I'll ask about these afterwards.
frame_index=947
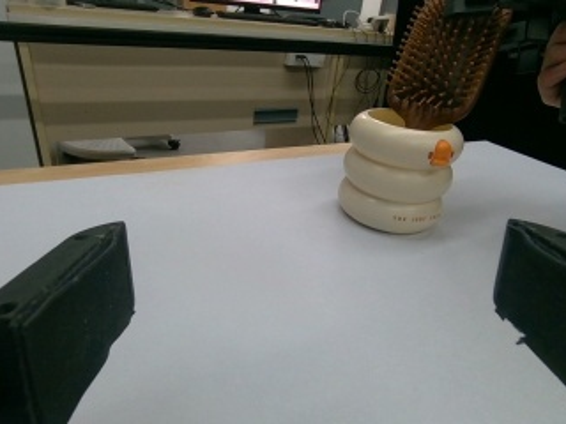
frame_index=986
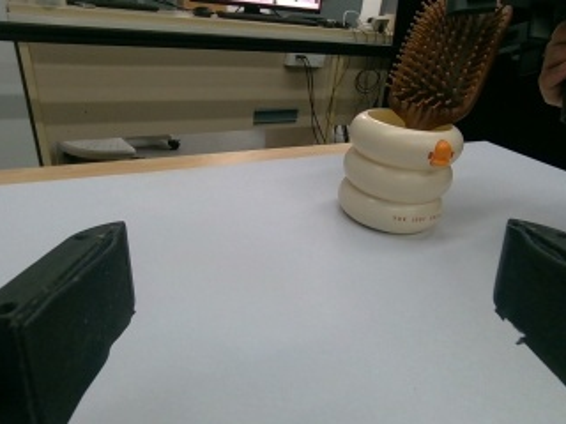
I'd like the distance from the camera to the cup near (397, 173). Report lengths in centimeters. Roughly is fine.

Looks like 34 cm.

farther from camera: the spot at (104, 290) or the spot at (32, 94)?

The spot at (32, 94) is the more distant one.

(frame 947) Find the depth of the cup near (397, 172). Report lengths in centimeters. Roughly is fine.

It's about 34 cm away.

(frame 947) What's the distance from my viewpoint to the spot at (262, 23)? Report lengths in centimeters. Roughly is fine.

143 cm or so.

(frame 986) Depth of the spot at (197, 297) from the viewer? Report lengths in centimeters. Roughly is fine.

It's about 26 cm away.

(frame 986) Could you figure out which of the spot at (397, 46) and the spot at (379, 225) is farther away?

The farther one is the spot at (397, 46).

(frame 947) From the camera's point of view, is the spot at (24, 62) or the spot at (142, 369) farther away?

It would be the spot at (24, 62).

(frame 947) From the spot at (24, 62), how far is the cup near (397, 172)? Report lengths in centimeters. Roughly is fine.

Roughly 128 cm.

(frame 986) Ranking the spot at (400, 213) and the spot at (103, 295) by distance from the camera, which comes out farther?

The more distant is the spot at (400, 213).

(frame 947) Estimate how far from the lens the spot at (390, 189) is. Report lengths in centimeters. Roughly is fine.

About 34 cm from the camera.

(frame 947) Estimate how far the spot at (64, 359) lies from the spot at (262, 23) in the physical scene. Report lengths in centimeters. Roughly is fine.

I'd say 155 cm.

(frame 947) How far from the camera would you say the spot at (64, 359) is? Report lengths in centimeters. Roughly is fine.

Depth: 6 cm.

